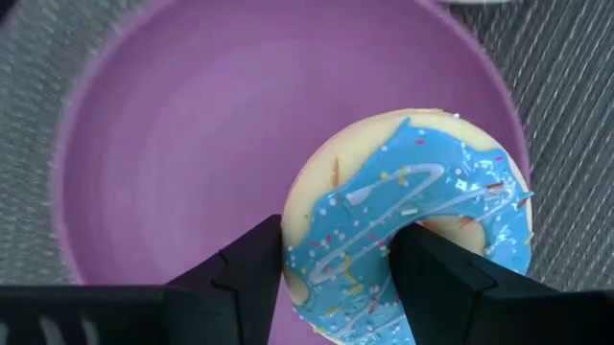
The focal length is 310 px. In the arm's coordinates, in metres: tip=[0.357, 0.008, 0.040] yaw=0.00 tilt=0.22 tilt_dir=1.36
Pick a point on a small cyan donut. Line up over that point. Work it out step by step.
Small cyan donut: at (413, 167)
Spot straight below the gripper: (338, 229)
Gap right in the picture ~ 0.016 m
Gap up in the picture ~ 0.025 m
Picture right, in the arm's axes = (cos(yaw), sin(yaw)) = (cos(0.00), sin(0.00)) = (1.000, 0.000)
Picture up, in the arm's axes = (-sin(yaw), cos(yaw)) = (0.000, 1.000)
Move = gap right * picture right + gap up * picture up = 0.016 * (1.000, 0.000) + 0.025 * (0.000, 1.000) = (0.016, 0.025) m
New position = tip + move = (0.357, 0.008) + (0.016, 0.025) = (0.373, 0.033) m
Length of the move = sqrt(0.016**2 + 0.025**2) = 0.030 m
Lined up before the move (within 0.02 m)? 0.030 >= 0.02, so no
